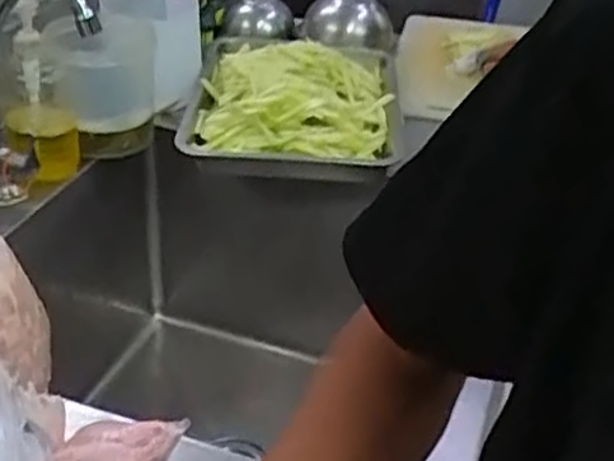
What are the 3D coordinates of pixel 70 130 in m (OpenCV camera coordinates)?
(-0.293, -0.124, 1.014)

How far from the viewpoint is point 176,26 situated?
1.126 metres

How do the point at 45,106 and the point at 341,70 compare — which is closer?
the point at 45,106

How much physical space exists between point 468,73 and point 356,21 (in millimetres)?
218

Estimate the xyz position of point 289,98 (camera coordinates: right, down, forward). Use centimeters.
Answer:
(-2.3, -17.1, 107.1)

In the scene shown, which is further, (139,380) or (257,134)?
(139,380)

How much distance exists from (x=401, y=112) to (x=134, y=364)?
57.0 centimetres

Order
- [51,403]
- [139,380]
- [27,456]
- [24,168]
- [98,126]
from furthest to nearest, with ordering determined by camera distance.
[139,380], [98,126], [24,168], [51,403], [27,456]

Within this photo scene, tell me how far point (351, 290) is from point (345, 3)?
46.1cm

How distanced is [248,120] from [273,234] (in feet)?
0.730

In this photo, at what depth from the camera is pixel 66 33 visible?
3.441 feet

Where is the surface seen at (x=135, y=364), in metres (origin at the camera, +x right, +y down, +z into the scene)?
(-0.272, 0.213, 1.299)

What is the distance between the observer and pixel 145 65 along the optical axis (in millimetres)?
1068

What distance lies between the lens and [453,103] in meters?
1.180

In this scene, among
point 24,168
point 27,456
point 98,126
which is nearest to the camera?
point 27,456

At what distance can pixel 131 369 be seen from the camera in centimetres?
129.4

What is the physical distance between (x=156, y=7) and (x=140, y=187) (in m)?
0.265

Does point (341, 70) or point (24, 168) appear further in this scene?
point (341, 70)

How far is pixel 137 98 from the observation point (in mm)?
1075

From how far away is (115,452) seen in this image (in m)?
0.611

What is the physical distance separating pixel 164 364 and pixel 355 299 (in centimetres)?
33.4

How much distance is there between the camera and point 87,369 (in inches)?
48.03

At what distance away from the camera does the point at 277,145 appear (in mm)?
1051
